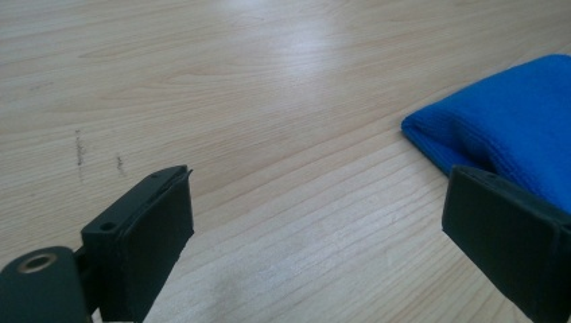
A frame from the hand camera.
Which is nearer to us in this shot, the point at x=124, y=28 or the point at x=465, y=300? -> the point at x=465, y=300
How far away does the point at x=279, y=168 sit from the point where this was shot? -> 7 inches
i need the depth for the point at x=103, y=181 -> 6 inches
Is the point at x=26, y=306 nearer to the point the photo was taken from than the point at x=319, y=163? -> yes
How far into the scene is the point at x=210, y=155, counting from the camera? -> 7 inches
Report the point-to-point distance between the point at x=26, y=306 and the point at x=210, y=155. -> 5 inches
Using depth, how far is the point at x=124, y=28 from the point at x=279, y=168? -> 8 inches
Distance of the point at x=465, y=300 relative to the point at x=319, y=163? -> 4 inches
